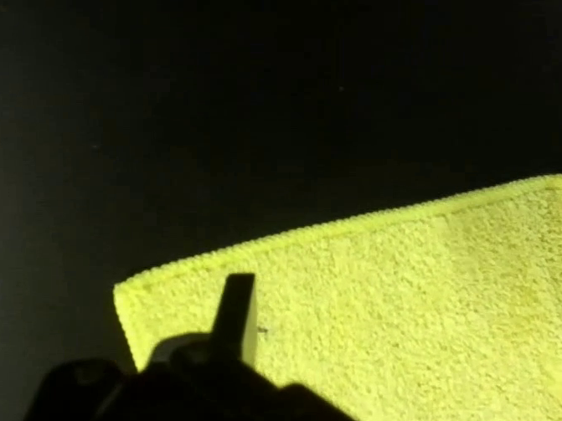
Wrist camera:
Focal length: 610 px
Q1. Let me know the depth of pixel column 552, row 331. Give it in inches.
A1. 10.8

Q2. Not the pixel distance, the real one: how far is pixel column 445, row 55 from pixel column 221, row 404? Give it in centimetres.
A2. 17.0

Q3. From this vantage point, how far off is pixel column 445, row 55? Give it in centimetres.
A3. 22.6

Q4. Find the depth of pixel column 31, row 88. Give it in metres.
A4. 0.200

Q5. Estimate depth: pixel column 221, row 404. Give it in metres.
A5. 0.099

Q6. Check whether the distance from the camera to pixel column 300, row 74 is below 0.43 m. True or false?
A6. True

